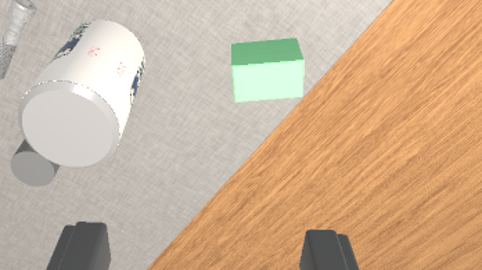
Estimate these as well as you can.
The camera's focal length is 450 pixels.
Between the can seen at 83,96 and the cylinder seen at 32,166, the closer to the fingers is the can.
The along-axis distance from the fingertips to the spot at pixel 204,13 works out to 260 millimeters.
To bring the tool in line with the block seen at 268,69, nudge it right.
Along the gripper's pointing direction, the block seen at 268,69 lies ahead of the fingertips by 213 millimeters.
Relative to the end effector, the bolt falls on the left.
Horizontally, the spot at pixel 367,18 is offset from the gripper to the right.
Measured along the approach axis, the fingertips are short of the bolt by 247 millimeters.
The approach depth from the fingertips to the spot at pixel 367,18 is about 258 millimeters.
